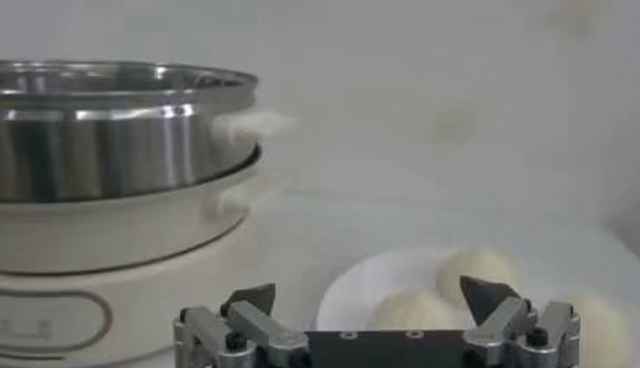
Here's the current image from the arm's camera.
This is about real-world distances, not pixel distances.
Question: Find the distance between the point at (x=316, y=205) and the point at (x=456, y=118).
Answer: approximately 26.3 centimeters

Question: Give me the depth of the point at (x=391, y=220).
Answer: approximately 69.4 centimeters

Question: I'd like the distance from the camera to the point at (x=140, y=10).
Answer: approximately 75.7 centimeters

